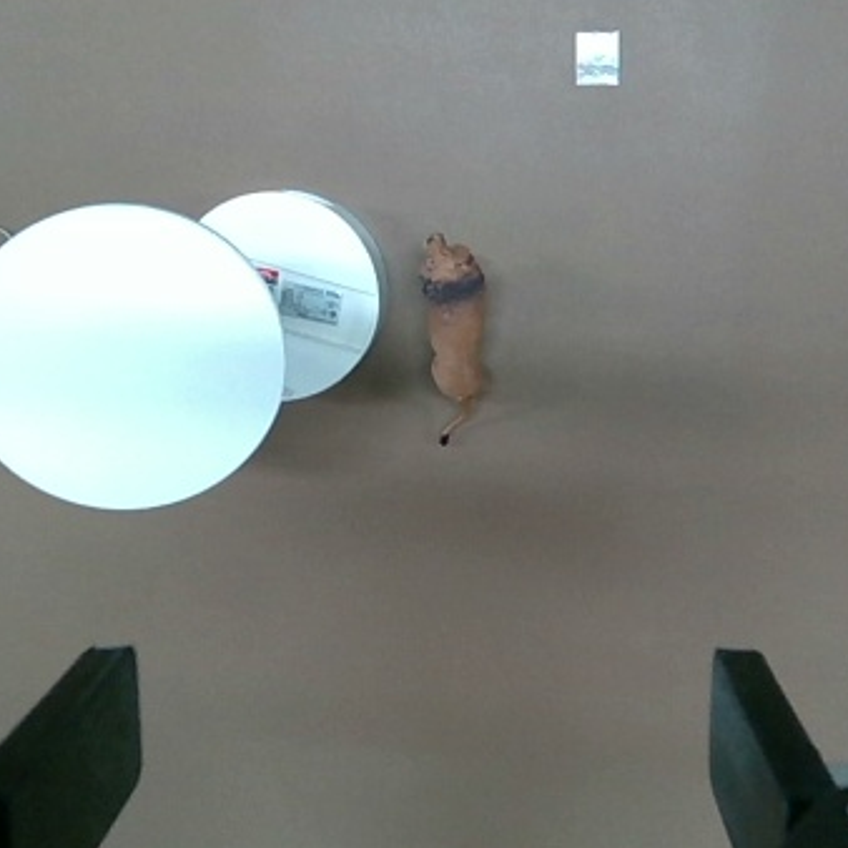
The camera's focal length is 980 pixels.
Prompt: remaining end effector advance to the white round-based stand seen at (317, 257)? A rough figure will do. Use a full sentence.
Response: The remaining forward travel before the fingers are even with the white round-based stand seen at (317, 257) is 38 cm.

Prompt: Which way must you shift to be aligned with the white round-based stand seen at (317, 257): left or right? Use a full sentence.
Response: To line up with the white round-based stand seen at (317, 257), the gripper must shift left.

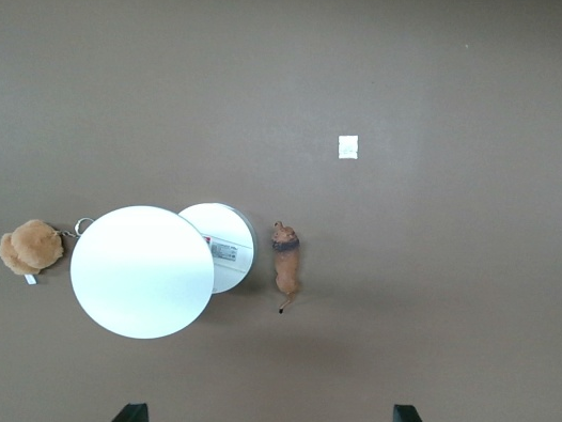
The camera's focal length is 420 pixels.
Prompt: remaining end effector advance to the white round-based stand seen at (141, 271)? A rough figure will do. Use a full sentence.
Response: The remaining forward travel before the fingers are even with the white round-based stand seen at (141, 271) is 19 cm.

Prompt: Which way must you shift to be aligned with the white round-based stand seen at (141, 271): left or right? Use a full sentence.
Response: To line up with the white round-based stand seen at (141, 271), the gripper must shift left.

